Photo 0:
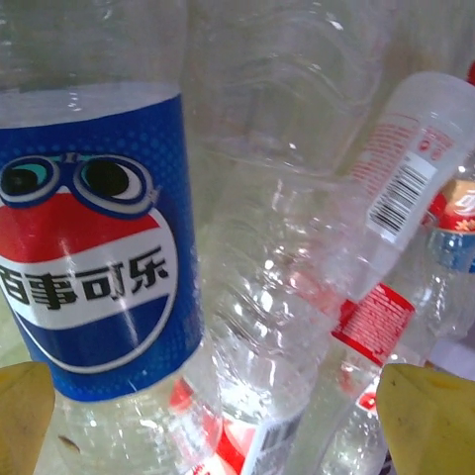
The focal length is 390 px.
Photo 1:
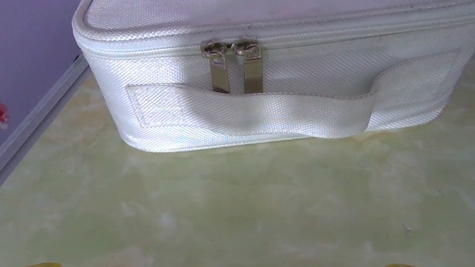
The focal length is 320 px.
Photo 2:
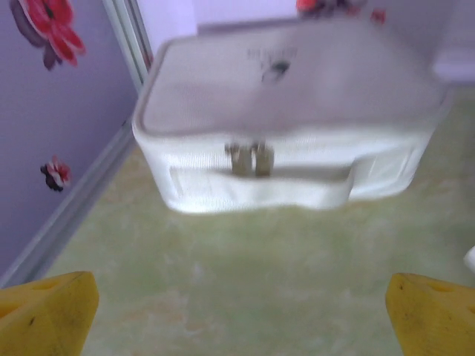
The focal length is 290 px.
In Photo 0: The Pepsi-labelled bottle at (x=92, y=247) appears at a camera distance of 8.5 centimetres.
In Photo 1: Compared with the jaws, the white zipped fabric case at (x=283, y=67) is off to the right.
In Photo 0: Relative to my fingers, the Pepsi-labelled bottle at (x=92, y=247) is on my left.
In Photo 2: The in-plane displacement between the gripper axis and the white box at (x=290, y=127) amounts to 3.4 centimetres to the right and 0.2 centimetres up.
